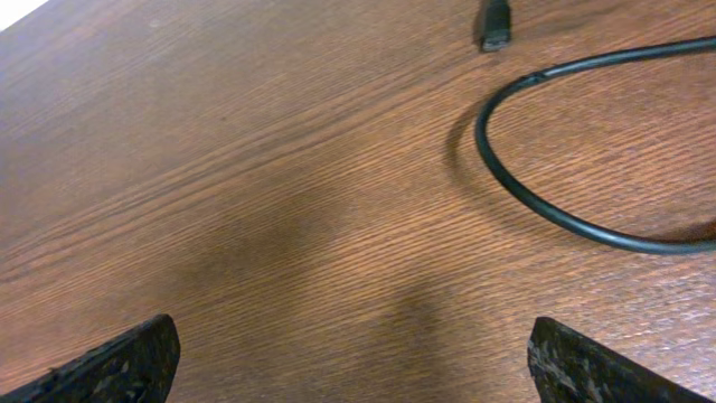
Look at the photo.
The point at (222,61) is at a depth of 283mm.
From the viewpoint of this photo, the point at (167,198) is 242mm away.
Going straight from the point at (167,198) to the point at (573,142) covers 239mm.
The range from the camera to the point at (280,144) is 225mm.
